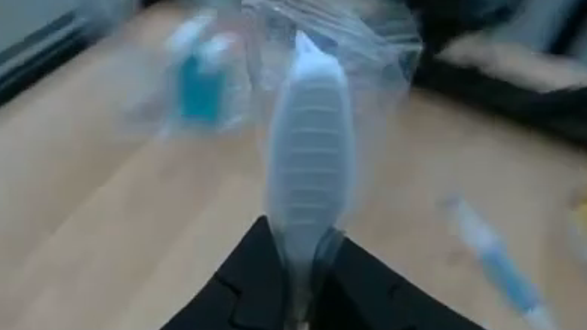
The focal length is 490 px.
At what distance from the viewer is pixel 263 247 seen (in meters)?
0.089

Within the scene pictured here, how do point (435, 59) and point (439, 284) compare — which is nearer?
point (439, 284)

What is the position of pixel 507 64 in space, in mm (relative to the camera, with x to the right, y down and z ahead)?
(284, -136, 677)

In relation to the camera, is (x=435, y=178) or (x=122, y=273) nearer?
(x=122, y=273)

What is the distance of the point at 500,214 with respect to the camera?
0.490m

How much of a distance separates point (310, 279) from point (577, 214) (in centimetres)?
46.0

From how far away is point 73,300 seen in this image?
1.177 ft

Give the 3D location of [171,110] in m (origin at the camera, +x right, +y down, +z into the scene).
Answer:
(-0.125, -0.055, 0.486)

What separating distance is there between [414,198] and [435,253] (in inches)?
2.49

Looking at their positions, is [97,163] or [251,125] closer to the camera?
[97,163]

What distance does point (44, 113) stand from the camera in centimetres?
48.8

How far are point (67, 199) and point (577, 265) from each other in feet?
1.503

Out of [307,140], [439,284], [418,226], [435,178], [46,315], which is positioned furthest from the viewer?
[435,178]

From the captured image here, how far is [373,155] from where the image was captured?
1.709 ft

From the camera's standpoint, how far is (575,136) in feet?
1.856

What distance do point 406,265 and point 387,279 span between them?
370 millimetres

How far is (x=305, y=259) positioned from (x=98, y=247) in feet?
1.136

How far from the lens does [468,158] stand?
21.22 inches

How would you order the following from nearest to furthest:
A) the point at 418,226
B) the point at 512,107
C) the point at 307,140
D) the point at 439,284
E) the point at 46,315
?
1. the point at 307,140
2. the point at 46,315
3. the point at 439,284
4. the point at 418,226
5. the point at 512,107

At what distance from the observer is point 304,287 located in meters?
0.095

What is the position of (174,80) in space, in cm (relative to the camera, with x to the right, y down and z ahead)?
(-11.6, -8.2, 46.2)

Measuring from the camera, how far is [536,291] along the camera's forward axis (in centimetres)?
43.5
